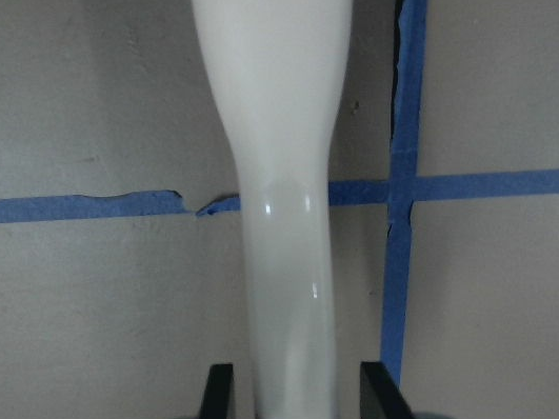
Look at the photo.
From the lens, the surface at (35, 211) is about 18.6 centimeters away.
The surface at (381, 407) lies at roughly 12.7 centimeters from the camera.
From the viewpoint of this photo, the surface at (98, 327) is 20.8 centimeters away.
Taking the surface at (192, 14) as the reference, the surface at (176, 210) is farther away by 2.7 centimeters.
The estimated depth of the surface at (154, 378) from the camera is 22.0 centimeters.
